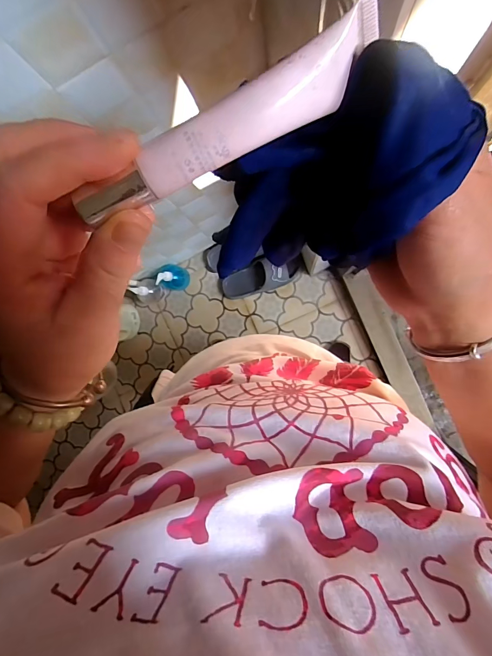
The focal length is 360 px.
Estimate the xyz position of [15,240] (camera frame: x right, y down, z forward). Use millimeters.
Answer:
(-83, -31, 129)

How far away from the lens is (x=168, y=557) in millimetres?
160

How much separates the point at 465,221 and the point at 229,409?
0.166 metres

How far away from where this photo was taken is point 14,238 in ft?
0.423

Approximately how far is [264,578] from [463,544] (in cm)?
9.2

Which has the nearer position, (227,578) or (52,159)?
(52,159)

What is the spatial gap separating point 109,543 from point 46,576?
2.8 cm

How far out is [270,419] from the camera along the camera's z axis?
22.8 centimetres

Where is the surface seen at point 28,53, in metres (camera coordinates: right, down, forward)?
(-0.219, -0.275, 0.376)

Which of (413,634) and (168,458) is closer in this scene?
(413,634)

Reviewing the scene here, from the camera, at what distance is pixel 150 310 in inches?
51.10

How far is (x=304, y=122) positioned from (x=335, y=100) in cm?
1.3

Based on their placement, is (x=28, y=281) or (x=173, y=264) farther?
(x=173, y=264)

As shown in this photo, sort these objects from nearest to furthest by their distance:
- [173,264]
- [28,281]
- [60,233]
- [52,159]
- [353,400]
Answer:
[52,159]
[28,281]
[60,233]
[353,400]
[173,264]

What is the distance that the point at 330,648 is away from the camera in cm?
13.1

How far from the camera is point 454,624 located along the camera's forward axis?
0.464ft

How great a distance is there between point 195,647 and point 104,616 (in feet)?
0.138

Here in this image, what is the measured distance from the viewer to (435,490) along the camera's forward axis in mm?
190

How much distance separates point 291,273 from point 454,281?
104.4 centimetres

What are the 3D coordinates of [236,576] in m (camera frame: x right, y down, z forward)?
(-0.005, 0.114, 0.157)

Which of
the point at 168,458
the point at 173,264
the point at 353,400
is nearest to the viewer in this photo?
the point at 168,458

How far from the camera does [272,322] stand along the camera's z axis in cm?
124.1

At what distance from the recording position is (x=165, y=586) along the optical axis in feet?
0.500
